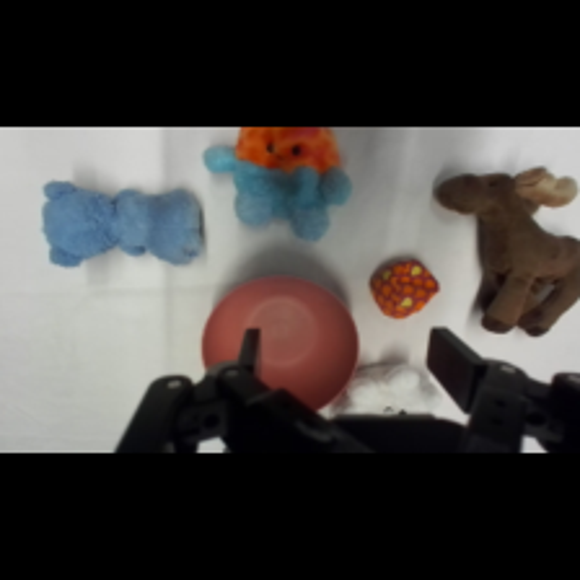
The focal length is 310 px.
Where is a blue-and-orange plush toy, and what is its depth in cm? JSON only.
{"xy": [280, 174], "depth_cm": 30.4}
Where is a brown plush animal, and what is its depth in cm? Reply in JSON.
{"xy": [519, 252], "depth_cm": 32.7}
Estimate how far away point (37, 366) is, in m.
0.421
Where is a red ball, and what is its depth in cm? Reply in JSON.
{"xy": [405, 288], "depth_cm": 35.0}
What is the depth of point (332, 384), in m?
0.378
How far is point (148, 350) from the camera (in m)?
0.416
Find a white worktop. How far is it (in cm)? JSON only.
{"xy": [78, 337], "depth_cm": 41.0}
